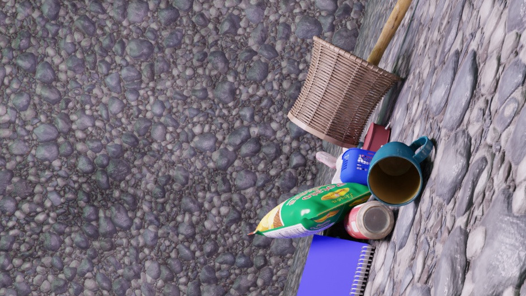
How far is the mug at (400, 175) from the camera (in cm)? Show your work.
Edge pixels: (398, 141), (398, 206)
Real size ≈ 10.2 cm
Size in the image = 206 - 141 = 65 px
Focal length ≈ 530 px
Depth = focal length × real size / size in the image = 530 × 10.2 / 65 = 83.2 cm
